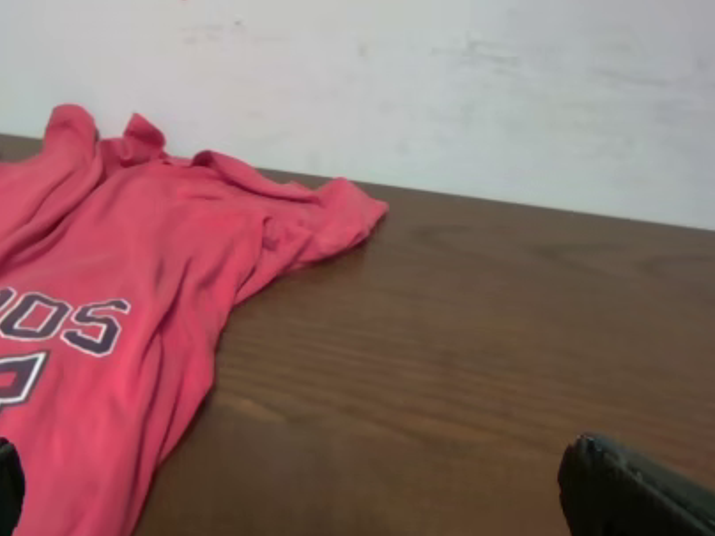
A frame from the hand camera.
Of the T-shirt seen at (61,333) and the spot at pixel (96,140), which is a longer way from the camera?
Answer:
The spot at pixel (96,140).
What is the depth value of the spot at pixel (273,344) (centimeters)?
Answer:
36.9 cm.
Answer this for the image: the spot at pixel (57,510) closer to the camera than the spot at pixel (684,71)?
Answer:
Yes.
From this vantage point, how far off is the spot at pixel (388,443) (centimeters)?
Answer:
31.5 cm.
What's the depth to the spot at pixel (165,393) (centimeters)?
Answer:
29.6 cm.
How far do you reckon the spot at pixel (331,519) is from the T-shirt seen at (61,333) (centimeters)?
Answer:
17.3 cm.
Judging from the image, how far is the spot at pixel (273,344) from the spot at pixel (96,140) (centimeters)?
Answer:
32.3 cm.
